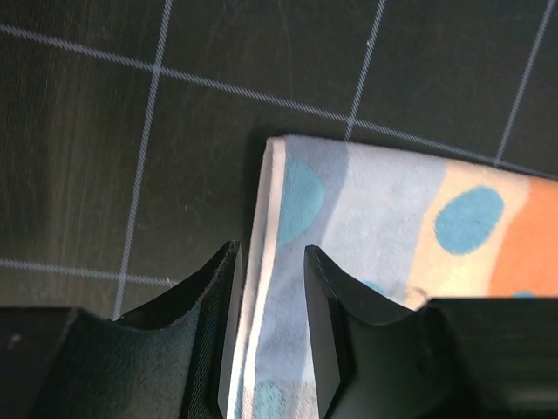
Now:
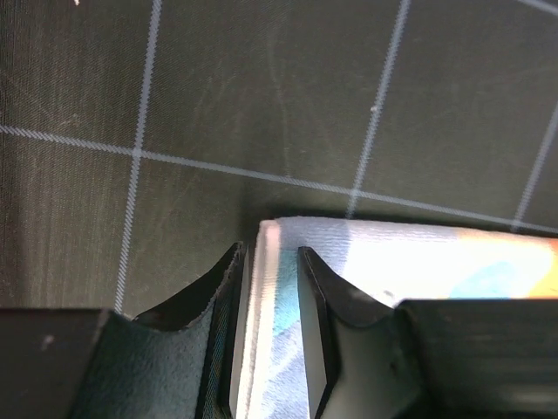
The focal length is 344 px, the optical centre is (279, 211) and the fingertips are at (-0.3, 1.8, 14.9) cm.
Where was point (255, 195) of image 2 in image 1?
[261, 115]
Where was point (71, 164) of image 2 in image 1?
[97, 75]
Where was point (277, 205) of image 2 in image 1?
[282, 125]
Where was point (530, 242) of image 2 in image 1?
[510, 176]
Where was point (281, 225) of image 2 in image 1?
[286, 145]
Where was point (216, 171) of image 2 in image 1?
[227, 90]
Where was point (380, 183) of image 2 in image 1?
[374, 113]
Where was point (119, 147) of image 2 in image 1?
[141, 62]
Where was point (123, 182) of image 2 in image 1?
[143, 95]
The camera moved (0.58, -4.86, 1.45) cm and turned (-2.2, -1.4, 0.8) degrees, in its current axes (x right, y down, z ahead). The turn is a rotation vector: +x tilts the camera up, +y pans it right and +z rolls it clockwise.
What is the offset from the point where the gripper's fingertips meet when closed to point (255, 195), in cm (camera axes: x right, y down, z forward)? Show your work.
Match in image 1: (261, 115)
Lens distortion: small
With the camera's turn undone = (261, 115) rotated by (2.2, 1.4, -0.8) degrees = (268, 101)
Shift in y = 101 − 195 = -94 px
Pixels from centre = 101 − 211 = -110 px
Depth = (focal length × move down − pixels from centre × move ahead) ÷ shift = (344 × (-4.86) − (-110) × 1.45) ÷ (-94) = (-1671.84 − (-159.5)) ÷ (-94) = -1512.34 ÷ (-94) = 16.1 cm
Right of the camera = (x − centre x) × depth ÷ focal length = (255 − 279) × 16.1 ÷ 344 = -1.1 cm
Down from the camera = (y − centre y) × depth ÷ focal length = (195 − 211) × 16.1 ÷ 344 = -0.7 cm
From the fingertips = (right, down, depth) − fingertips = (-1.1, -0.7, 16.1) − (-0.3, 1.8, 14.9) = (-0.8, -2.5, 1.2) cm
Between the fingers? no
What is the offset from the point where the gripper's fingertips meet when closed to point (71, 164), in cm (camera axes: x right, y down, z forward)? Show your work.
Match in image 1: (97, 75)
Lens distortion: small
With the camera's turn undone = (97, 75) rotated by (2.2, 1.4, -0.8) degrees = (103, 64)
Shift in y = 64 − 164 = -100 px
Pixels from centre = 64 − 211 = -147 px
Depth = (focal length × move down − pixels from centre × move ahead) ÷ shift = (344 × (-4.86) − (-147) × 1.45) ÷ (-100) = (-1671.84 − (-213.15)) ÷ (-100) = -1458.69 ÷ (-100) = 14.6 cm
Right of the camera ≈ -9.0 cm
Down from the camera ≈ -2.0 cm
From the fingertips = (right, down, depth) − fingertips = (-9.0, -2.0, 14.6) − (-0.3, 1.8, 14.9) = (-8.7, -3.8, -0.3) cm
Between the fingers? no
